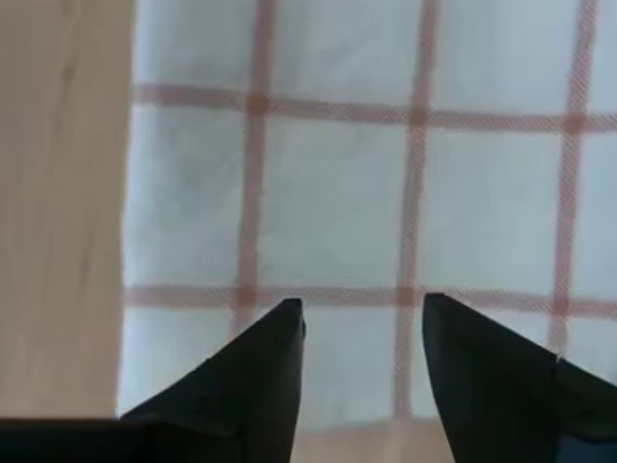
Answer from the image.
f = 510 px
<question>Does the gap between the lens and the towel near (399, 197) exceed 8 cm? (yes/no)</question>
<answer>Yes.</answer>
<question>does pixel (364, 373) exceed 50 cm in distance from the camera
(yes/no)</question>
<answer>No.</answer>
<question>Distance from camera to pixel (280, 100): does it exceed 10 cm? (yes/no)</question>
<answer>Yes.</answer>
